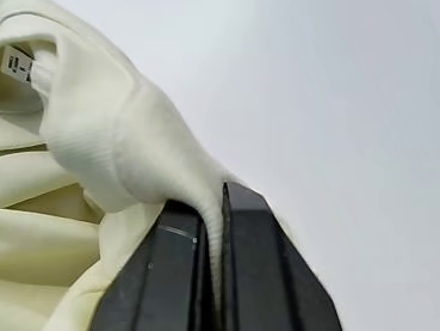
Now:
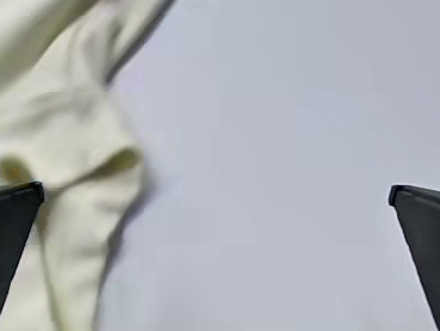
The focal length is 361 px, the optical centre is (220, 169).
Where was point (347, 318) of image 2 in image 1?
out of view
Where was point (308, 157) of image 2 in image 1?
out of view
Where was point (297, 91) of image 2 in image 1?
out of view
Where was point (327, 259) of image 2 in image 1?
out of view
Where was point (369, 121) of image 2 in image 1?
out of view
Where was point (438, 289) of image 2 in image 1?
on the gripper
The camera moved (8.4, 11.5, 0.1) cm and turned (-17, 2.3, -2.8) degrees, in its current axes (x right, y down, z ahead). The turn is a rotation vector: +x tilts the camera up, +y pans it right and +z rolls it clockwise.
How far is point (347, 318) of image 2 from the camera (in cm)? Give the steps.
In image 1: out of view, so can't triangulate
Estimated depth ≈ 14.7 cm
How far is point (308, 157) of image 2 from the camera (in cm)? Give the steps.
In image 1: out of view, so can't triangulate
Estimated depth ≈ 16.9 cm
